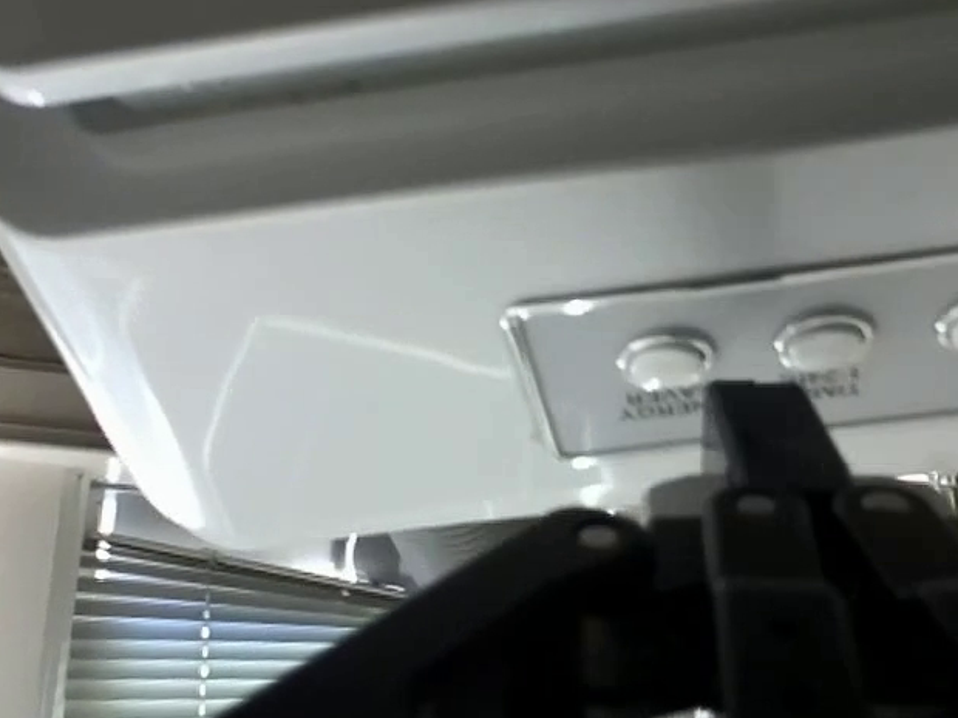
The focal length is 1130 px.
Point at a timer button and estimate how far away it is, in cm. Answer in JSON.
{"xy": [824, 340], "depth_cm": 18.1}
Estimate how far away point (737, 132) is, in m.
0.15
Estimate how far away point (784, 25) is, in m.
0.15
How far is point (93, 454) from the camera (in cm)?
111.6
